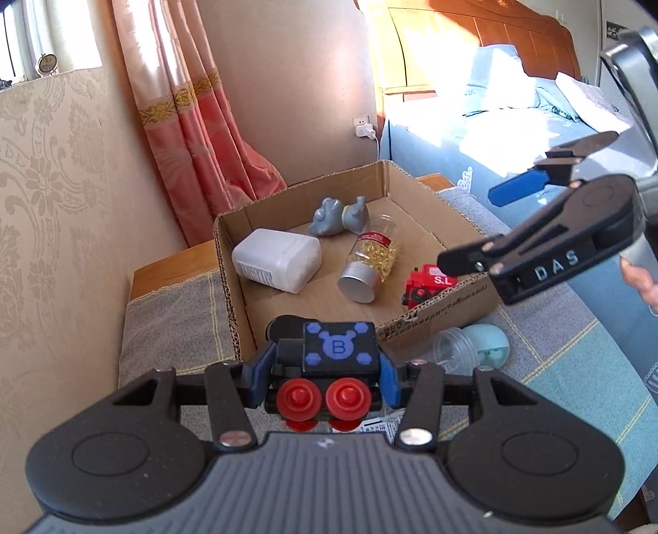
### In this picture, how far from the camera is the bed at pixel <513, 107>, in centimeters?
Approximately 109.1 cm

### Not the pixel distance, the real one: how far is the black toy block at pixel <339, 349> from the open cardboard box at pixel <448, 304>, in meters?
Approximately 0.136 m

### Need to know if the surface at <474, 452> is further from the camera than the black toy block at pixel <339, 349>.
No

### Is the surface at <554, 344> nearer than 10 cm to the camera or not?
No

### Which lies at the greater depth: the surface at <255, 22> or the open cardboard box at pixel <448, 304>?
The surface at <255, 22>

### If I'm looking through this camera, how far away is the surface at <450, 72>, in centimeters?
Approximately 104.1 cm

